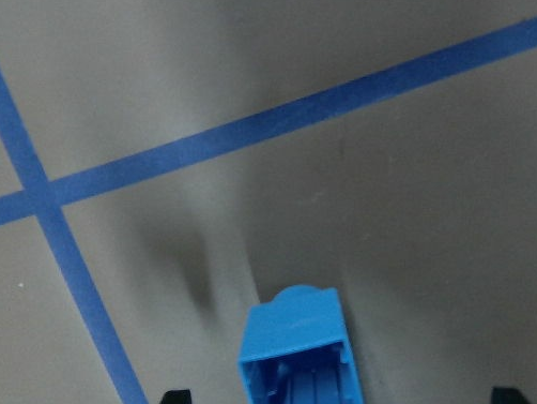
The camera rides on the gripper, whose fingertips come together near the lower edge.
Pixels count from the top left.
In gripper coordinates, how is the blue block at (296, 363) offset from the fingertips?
16 millimetres left, then 4 millimetres up, then 17 millimetres forward
